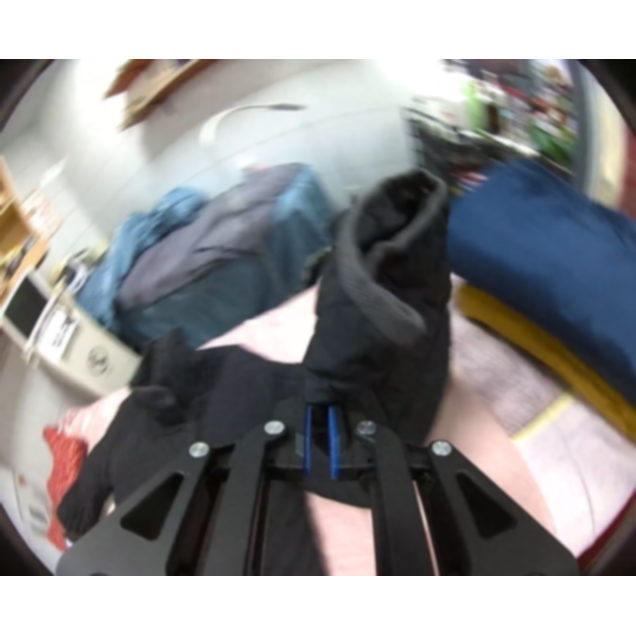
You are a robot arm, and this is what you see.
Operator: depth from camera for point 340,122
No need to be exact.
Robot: 761 millimeters
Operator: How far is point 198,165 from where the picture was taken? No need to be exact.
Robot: 989 millimeters
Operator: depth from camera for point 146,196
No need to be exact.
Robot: 1132 millimeters
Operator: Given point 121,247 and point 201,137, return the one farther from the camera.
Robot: point 121,247
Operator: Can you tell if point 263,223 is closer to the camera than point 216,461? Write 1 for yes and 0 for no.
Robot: 0
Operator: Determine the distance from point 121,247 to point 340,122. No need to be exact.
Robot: 1291 millimeters
